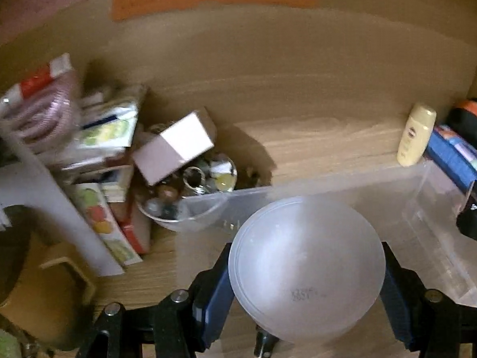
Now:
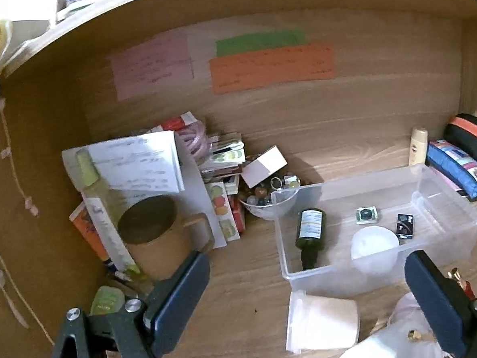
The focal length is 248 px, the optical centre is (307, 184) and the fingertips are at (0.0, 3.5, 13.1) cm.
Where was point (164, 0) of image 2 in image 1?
out of view
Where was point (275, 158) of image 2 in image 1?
[193, 136]
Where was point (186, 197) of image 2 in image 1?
[47, 208]
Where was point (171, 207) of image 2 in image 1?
[25, 228]
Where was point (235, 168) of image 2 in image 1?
[111, 159]
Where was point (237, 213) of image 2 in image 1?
[129, 228]
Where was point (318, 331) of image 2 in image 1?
out of view
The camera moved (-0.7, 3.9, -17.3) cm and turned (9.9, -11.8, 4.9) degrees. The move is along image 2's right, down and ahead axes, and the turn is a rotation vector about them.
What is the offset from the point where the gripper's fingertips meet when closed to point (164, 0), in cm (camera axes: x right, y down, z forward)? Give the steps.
Match in image 1: out of view, so can't triangulate
Depth ≈ 14.9 cm
Right of the camera ≈ -12.9 cm
Down from the camera ≈ -16.6 cm
From the fingertips = (right, down, depth) - fingertips = (-12.9, -16.6, 14.9) - (0.0, 3.5, 13.1) = (-12.9, -20.1, 1.8) cm
Between the fingers? no
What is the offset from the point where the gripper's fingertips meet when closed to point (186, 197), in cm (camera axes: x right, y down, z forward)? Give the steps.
Match in image 1: (47, 208)
Lens distortion: too large to triangulate
Depth ≈ 31.3 cm
Right of the camera ≈ -16.6 cm
Down from the camera ≈ 1.8 cm
From the fingertips = (right, down, depth) - fingertips = (-16.6, 1.8, 31.3) - (0.0, 3.5, 13.1) = (-16.6, -1.7, 18.2) cm
Between the fingers? no
